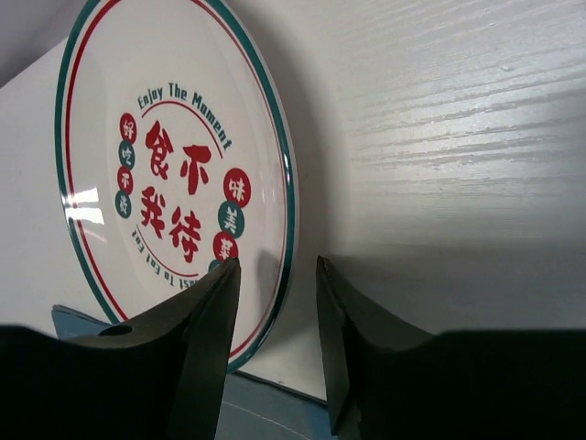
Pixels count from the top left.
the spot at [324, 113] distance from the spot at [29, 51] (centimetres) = 28.6
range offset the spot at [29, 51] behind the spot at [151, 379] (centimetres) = 23.0
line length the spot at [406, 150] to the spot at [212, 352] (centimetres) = 8.9
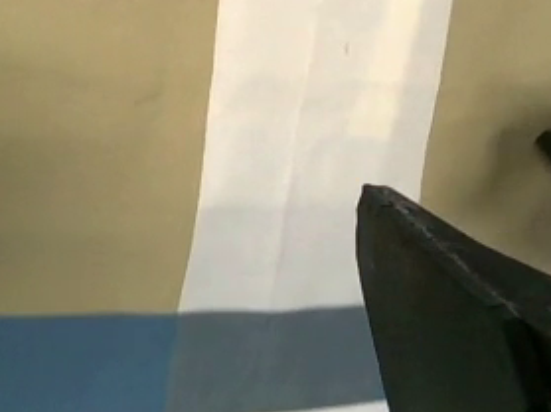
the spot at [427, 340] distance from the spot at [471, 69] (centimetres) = 34.2
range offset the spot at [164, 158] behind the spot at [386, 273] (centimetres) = 22.2
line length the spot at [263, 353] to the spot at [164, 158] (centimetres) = 12.8
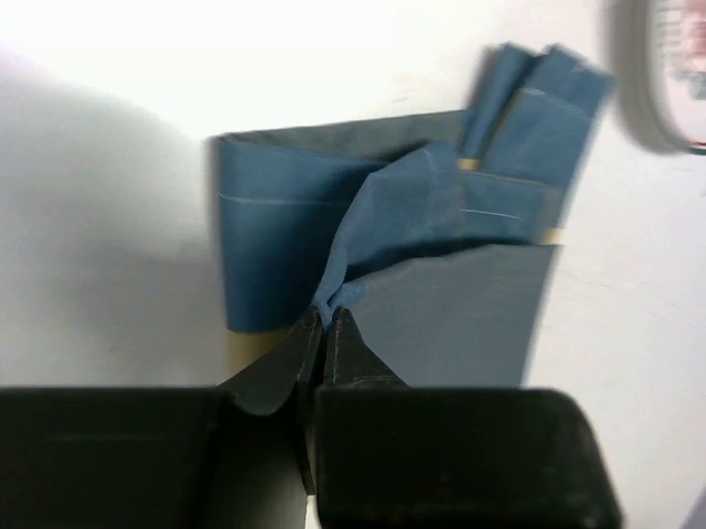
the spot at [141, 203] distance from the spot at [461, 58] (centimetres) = 16.2
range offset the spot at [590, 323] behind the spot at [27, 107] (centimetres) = 19.6
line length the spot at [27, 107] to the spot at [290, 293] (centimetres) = 12.0
